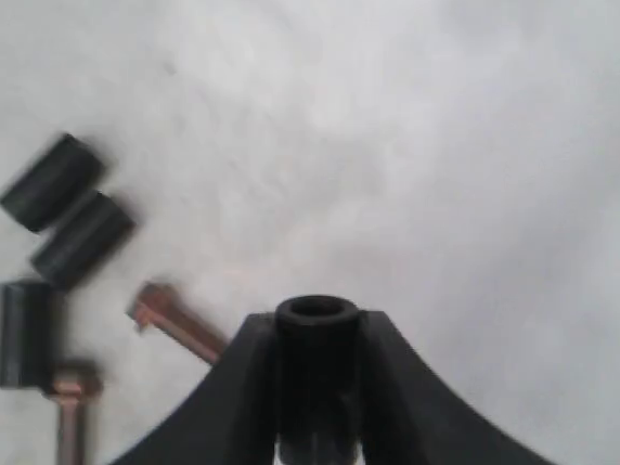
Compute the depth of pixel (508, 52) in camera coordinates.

8.8 in.

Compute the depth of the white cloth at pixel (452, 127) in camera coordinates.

8.8 in.

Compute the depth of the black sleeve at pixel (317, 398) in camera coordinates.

4.1 in.

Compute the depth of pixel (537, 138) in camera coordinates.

9.2 in.

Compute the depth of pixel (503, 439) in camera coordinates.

2.8 in.

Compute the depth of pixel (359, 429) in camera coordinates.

4.3 in.

